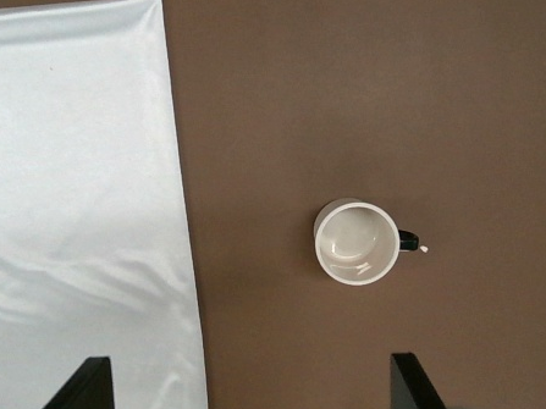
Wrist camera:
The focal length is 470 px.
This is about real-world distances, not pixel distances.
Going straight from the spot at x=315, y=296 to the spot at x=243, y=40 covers 34.1 centimeters.
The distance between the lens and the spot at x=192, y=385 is 63.9 centimeters.
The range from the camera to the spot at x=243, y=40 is 58.7 centimeters.
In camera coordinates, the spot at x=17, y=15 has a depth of 58.5 centimeters.
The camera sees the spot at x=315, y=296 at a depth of 62.7 centimeters.
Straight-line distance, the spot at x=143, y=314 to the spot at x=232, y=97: 30.7 centimeters.
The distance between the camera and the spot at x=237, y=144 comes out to 60.4 centimeters.
